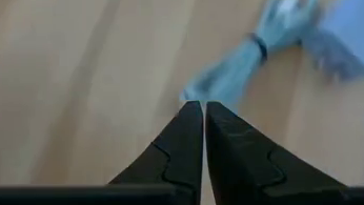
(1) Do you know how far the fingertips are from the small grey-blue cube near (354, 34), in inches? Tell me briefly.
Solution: Measured from the fingertips, the small grey-blue cube near (354, 34) is 5.6 inches away.
